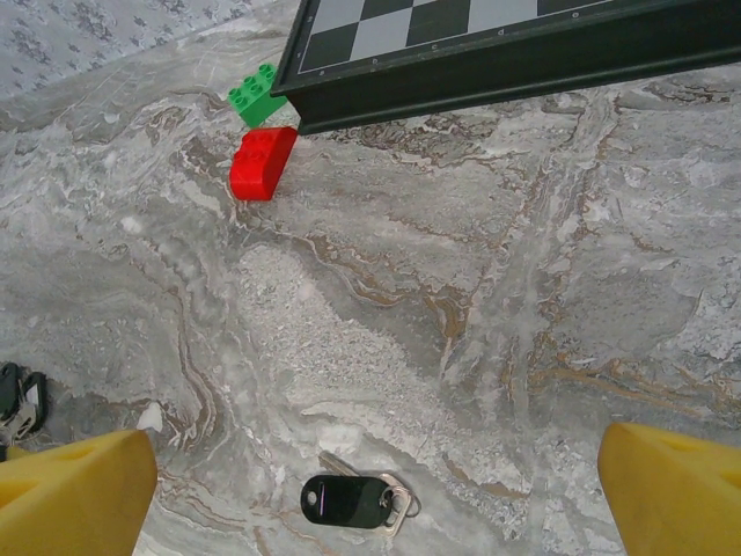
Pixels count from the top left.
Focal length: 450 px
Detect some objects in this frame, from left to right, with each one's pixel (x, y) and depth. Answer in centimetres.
green toy block: [252, 102], 36.4 cm
red toy block: [259, 162], 32.4 cm
chessboard: [339, 33], 32.2 cm
key with black tag: [353, 502], 21.2 cm

